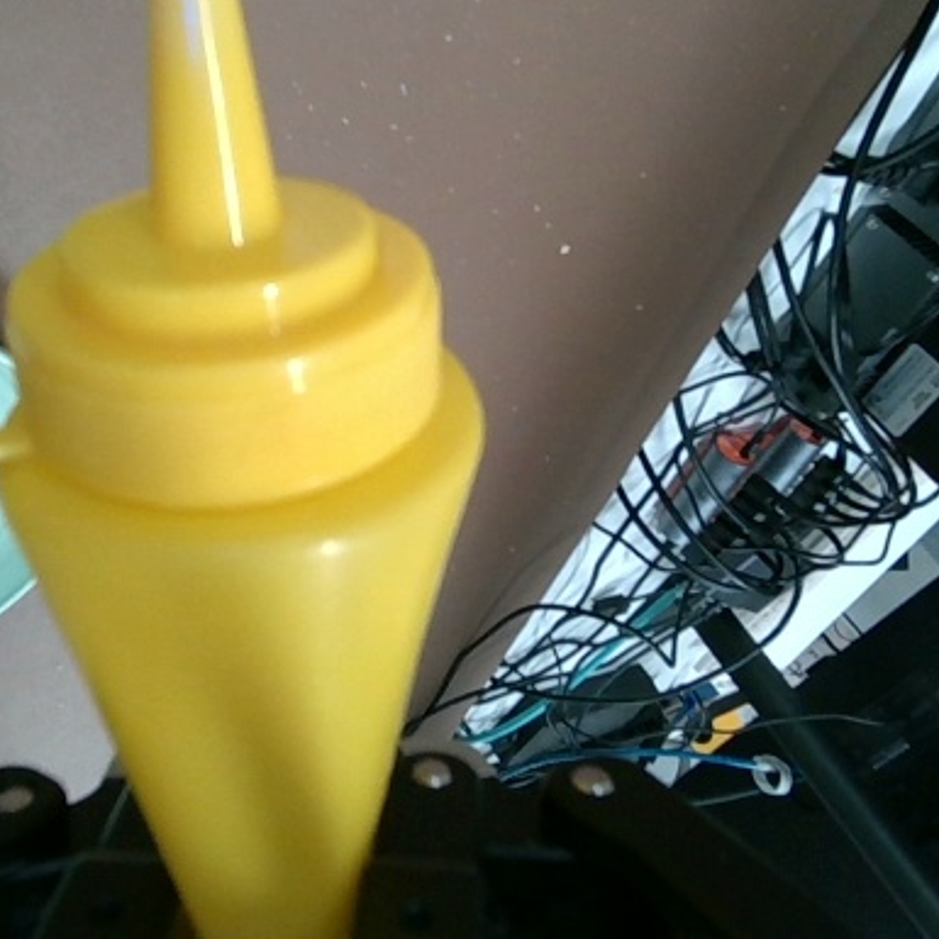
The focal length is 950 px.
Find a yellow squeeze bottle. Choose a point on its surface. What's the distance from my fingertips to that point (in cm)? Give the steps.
Where the fingertips would meet: pixel (304, 701), depth ~ 16.4 cm
Yellow squeeze bottle: pixel (249, 420), depth ~ 7.4 cm
Forward = object depth - fingertip depth = 7.4 - 16.4 = -9.0 cm
Right of the fingertips ~ 0.2 cm
Down from the fingertips ~ -5.5 cm
Total distance = sqrt(forward**2 + right**2 + down**2) = sqrt((-9.0)**2 + 0.2**2 + (-5.5)**2) = 10.5 cm
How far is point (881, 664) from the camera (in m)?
0.786
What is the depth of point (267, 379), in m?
0.074
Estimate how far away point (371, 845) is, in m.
0.098
